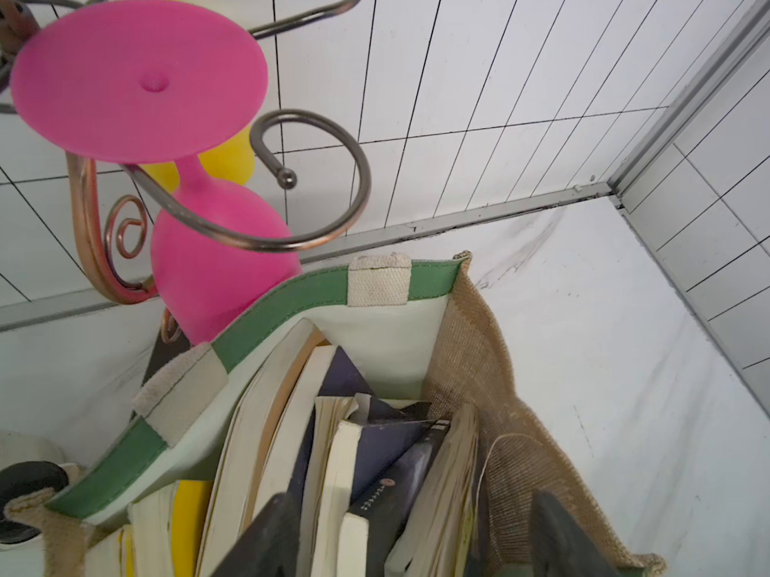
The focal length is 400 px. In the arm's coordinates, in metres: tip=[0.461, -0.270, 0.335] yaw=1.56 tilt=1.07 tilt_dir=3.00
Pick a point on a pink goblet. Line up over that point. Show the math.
Pink goblet: pixel (138, 76)
Where the gripper would land: (355, 535)
Error right in the picture ≈ -0.092 m
Error up in the picture ≈ 0.115 m
Picture right, in the arm's axes = (cos(yaw), sin(yaw)) = (cos(1.56), sin(1.56)) = (0.011, 1.000)
Picture up, in the arm's axes = (-sin(yaw), cos(yaw)) = (-1.000, 0.011)
Move = error right · picture right + error up · picture up = -0.092 · (0.011, 1.000) + 0.115 · (-1.000, 0.011) = (-0.116, -0.091) m
New position = tip + move = (0.461, -0.270) + (-0.116, -0.091) = (0.345, -0.361) m
Length of the move = √((-0.116)² + (-0.091)²) = 0.147 m
Lined up before moving (within 0.02 m)? 0.147 ≥ 0.02, so no
